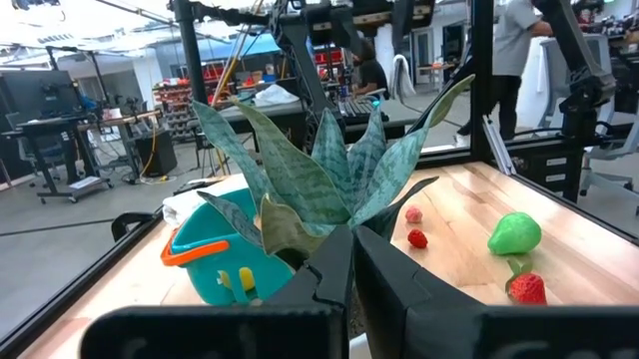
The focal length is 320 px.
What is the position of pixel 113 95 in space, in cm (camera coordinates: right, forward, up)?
(-281.5, 431.3, 118.7)

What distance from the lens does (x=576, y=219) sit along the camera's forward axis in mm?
470

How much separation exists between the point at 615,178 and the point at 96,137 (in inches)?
202.66

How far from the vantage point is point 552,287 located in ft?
1.17

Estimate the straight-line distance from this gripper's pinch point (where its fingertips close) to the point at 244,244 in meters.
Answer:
0.27

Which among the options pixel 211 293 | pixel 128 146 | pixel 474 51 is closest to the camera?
pixel 211 293

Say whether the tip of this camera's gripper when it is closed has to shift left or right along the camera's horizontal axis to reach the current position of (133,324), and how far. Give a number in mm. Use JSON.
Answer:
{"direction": "left", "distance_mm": 31}

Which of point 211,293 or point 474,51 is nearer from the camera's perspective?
point 211,293

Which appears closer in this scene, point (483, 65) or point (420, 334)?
point (420, 334)

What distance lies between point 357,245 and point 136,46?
5.16 m

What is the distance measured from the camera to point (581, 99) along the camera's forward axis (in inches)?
28.25

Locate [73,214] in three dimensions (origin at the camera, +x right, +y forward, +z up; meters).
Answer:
(-2.540, 3.264, -0.324)

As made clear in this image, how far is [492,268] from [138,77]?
501.9 cm

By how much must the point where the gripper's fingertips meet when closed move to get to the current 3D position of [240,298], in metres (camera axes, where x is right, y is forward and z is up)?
(-0.108, 0.273, -0.118)

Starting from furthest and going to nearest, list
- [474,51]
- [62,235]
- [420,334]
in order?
[62,235], [474,51], [420,334]

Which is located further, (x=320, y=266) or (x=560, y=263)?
(x=560, y=263)

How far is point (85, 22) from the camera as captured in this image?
398.6cm

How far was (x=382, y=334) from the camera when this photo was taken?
71mm

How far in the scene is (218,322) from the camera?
0.114 feet

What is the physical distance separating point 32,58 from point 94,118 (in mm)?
1164

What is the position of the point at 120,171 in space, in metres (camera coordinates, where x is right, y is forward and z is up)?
(-2.694, 4.279, 0.163)

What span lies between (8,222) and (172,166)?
166.9 centimetres

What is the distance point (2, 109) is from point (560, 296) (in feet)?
15.63

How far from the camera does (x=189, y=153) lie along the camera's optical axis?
4.54 meters

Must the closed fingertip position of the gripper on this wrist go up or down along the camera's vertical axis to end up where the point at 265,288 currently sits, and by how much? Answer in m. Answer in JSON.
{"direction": "down", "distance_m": 0.106}

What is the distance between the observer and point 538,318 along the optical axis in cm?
3.5

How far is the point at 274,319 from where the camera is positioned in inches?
1.37
